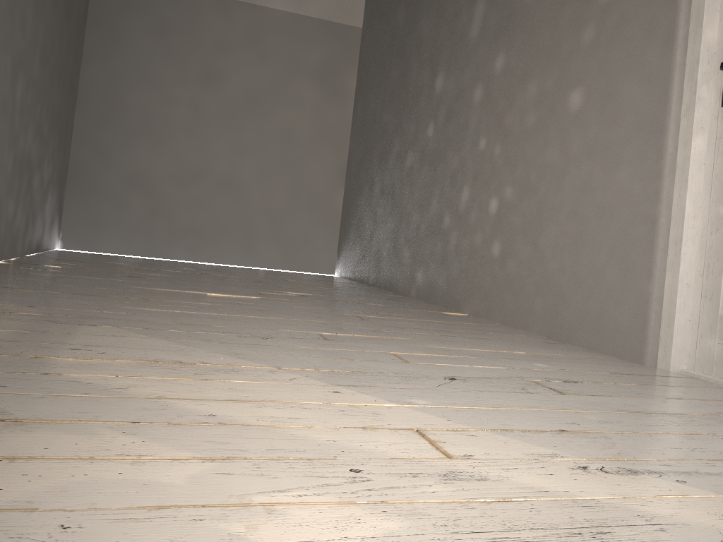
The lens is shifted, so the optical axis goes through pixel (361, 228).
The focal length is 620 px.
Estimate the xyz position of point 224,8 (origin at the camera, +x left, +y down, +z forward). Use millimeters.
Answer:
(1349, -2176, 6170)

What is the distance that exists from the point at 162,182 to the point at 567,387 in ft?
16.5

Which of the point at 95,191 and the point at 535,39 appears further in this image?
the point at 95,191

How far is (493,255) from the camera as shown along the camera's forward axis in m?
3.44

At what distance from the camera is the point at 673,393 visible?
181 centimetres

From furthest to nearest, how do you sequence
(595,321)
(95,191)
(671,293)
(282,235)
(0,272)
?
1. (282,235)
2. (95,191)
3. (0,272)
4. (595,321)
5. (671,293)

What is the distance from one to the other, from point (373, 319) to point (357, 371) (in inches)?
48.7

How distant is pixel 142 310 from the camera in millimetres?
2293

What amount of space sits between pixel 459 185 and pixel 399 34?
2.03 metres

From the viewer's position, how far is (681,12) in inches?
91.9

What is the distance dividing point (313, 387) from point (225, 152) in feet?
16.6

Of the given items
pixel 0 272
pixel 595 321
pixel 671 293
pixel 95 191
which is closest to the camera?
pixel 671 293

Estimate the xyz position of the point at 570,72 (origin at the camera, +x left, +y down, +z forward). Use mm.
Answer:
(-989, -737, 2950)

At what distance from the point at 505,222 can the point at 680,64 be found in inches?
49.4

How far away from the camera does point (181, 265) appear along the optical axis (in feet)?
17.2

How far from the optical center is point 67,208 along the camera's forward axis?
18.9 feet

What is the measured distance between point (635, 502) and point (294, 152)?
5.71 m

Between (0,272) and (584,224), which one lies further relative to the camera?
(0,272)

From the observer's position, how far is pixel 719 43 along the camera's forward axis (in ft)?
7.50

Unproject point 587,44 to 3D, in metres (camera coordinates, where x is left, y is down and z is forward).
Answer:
(-1.03, -0.84, 2.85)

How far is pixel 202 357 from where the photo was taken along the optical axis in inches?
62.0

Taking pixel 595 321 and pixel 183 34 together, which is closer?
pixel 595 321

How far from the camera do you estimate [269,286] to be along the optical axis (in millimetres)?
4052
